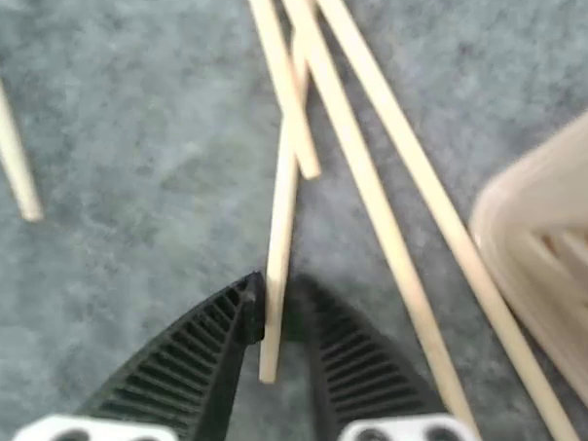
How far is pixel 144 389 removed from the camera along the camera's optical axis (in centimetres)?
8.7

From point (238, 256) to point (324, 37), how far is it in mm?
69

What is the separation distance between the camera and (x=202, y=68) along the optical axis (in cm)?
13.1

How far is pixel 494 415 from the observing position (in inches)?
4.66

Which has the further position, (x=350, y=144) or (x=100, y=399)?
(x=350, y=144)

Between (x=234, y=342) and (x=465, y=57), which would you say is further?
(x=465, y=57)

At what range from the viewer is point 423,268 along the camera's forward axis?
0.402 feet

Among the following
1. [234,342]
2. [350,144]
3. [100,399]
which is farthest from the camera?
[350,144]

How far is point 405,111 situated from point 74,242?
0.338 feet

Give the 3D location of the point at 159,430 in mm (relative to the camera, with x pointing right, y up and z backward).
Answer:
(-23, -35, -74)

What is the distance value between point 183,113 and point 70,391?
85mm

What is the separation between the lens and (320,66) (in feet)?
0.412

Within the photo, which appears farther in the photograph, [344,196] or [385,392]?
[344,196]

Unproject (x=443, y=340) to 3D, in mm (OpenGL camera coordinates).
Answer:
(40, -32, -118)

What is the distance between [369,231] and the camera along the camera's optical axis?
12.4 cm

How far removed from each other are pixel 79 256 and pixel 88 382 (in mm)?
35

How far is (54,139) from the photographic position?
132 mm

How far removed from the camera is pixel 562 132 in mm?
123

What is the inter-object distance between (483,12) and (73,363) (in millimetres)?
155

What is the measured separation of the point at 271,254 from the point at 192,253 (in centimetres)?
2.3

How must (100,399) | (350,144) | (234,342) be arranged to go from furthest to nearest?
(350,144), (234,342), (100,399)

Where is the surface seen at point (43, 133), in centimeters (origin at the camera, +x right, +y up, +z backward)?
(-7.5, 2.6, -13.2)

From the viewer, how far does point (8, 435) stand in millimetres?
124
